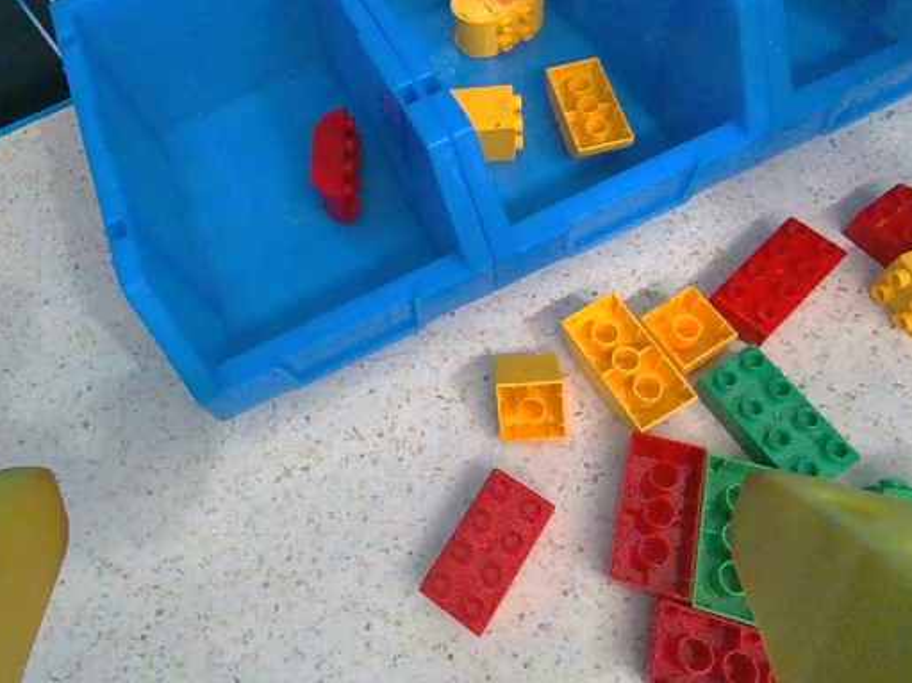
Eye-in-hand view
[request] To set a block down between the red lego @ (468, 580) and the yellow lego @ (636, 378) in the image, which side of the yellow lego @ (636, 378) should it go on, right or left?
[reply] left
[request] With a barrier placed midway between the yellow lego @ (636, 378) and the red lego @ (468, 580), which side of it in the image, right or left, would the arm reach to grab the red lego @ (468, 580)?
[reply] left
